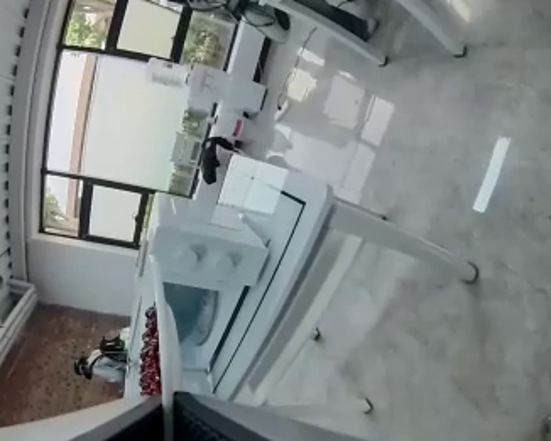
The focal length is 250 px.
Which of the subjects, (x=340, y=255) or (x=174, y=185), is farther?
(x=174, y=185)

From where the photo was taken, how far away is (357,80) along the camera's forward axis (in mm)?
1744

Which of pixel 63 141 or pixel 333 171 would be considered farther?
pixel 63 141

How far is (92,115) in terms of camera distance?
2.774 m

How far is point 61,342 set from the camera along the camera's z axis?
237.3cm

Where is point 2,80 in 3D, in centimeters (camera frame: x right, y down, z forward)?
(-269.0, -179.3, 165.4)

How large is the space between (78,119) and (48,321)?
3.037 meters

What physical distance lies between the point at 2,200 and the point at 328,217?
3.740 m

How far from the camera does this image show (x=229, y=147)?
2931 millimetres

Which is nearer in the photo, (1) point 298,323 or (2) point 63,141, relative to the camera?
(1) point 298,323

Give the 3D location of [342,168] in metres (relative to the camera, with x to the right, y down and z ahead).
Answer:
(0.425, -0.330, 1.728)

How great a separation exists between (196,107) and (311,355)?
3244 mm

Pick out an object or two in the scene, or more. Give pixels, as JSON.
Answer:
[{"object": "plate", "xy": [163, 352]}]

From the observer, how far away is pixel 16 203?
224.0 cm

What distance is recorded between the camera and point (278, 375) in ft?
2.474

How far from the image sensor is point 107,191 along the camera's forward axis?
310.8 centimetres

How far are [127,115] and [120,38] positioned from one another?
3.519 feet

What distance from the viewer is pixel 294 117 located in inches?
92.41
